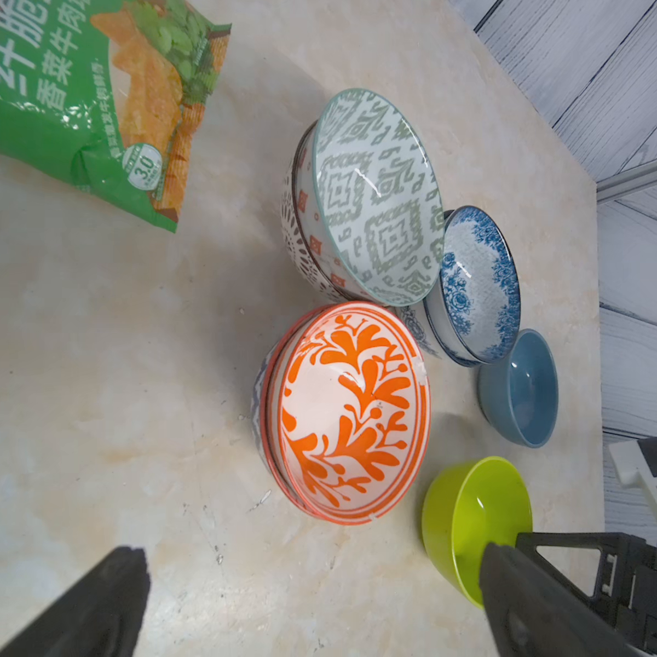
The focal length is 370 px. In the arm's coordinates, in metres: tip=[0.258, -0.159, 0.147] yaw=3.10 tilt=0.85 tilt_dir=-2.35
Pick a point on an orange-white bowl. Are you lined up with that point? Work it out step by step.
Orange-white bowl: pixel (349, 408)
Where the gripper would land, going straight down: (150, 470)
Gap right in the image ≈ 0.117 m
Gap up in the image ≈ 0.030 m
Image right, in the arm's axes = (cos(yaw), sin(yaw)) = (cos(3.10), sin(3.10)) = (-0.999, 0.042)
Image up, in the arm's axes = (-sin(yaw), cos(yaw)) = (-0.042, -0.999)
Move = gap right × image right + gap up × image up = 0.117 × (-0.999, 0.042) + 0.030 × (-0.042, -0.999) = (-0.118, -0.025) m
New position = tip + move = (0.258, -0.159) + (-0.118, -0.025) = (0.140, -0.184) m
Distance to move = √((-0.118)² + (-0.025)²) = 0.121 m
Lined up (within 0.02 m)? 0.121 ≥ 0.02, so no
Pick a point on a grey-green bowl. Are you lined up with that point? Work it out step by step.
Grey-green bowl: pixel (378, 192)
Where the gripper would land, going straight down: (150, 470)
Gap right in the image ≈ 0.136 m
Gap up in the image ≈ 0.174 m
Image right, in the arm's axes = (cos(yaw), sin(yaw)) = (cos(3.10), sin(3.10)) = (-0.999, 0.042)
Image up, in the arm's axes = (-sin(yaw), cos(yaw)) = (-0.042, -0.999)
Move = gap right × image right + gap up × image up = 0.136 × (-0.999, 0.042) + 0.174 × (-0.042, -0.999) = (-0.143, -0.168) m
New position = tip + move = (0.258, -0.159) + (-0.143, -0.168) = (0.115, -0.327) m
Distance to move = √((-0.143)² + (-0.168)²) = 0.221 m
Lined up (within 0.02 m)? 0.221 ≥ 0.02, so no
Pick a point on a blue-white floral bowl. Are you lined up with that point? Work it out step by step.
Blue-white floral bowl: pixel (480, 285)
Where the gripper would land, going straight down: (150, 470)
Gap right in the image ≈ 0.259 m
Gap up in the image ≈ 0.128 m
Image right, in the arm's axes = (cos(yaw), sin(yaw)) = (cos(3.10), sin(3.10)) = (-0.999, 0.042)
Image up, in the arm's axes = (-sin(yaw), cos(yaw)) = (-0.042, -0.999)
Move = gap right × image right + gap up × image up = 0.259 × (-0.999, 0.042) + 0.128 × (-0.042, -0.999) = (-0.264, -0.117) m
New position = tip + move = (0.258, -0.159) + (-0.264, -0.117) = (-0.006, -0.276) m
Distance to move = √((-0.264)² + (-0.117)²) = 0.289 m
Lined up (within 0.02 m)? 0.289 ≥ 0.02, so no
